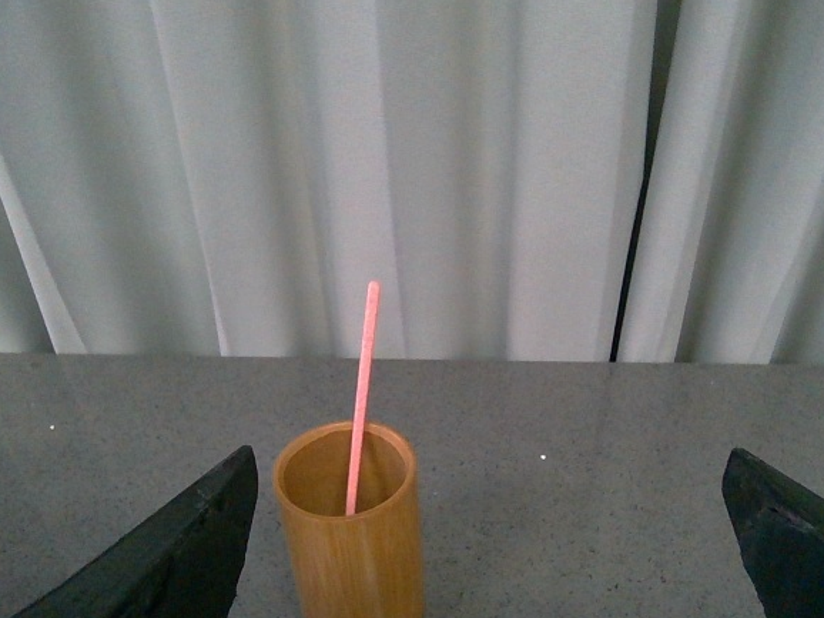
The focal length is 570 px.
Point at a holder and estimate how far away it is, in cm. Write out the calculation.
Position in the image: (349, 571)
Opposite edges: (286, 547), (420, 539)
Size in pixels = √((420 - 286)² + (547 - 539)²) = 134 px
Actual size ≈ 7.5 cm
Distance = focal length · actual size / size in pixels = 570 · 7.5 / 134 = 31.9 cm
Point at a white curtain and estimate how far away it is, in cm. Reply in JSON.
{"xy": [475, 157], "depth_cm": 56.7}
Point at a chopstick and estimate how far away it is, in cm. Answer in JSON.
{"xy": [358, 401], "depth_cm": 34.5}
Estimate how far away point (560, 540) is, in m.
0.434
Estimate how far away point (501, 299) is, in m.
0.649
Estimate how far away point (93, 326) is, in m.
0.656
